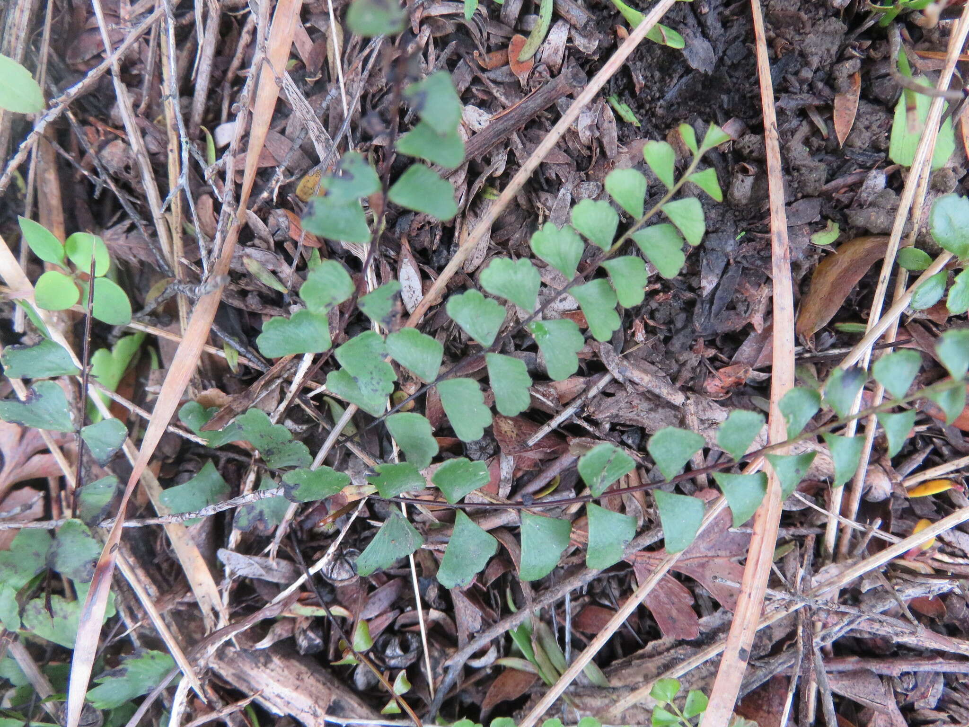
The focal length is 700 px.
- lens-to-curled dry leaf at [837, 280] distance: 11.7 cm
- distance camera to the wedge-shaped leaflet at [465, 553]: 10.9 cm
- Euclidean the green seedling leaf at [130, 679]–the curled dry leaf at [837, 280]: 13.6 cm
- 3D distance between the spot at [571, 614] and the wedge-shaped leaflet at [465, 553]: 3.0 cm
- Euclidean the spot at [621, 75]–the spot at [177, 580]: 11.7 cm
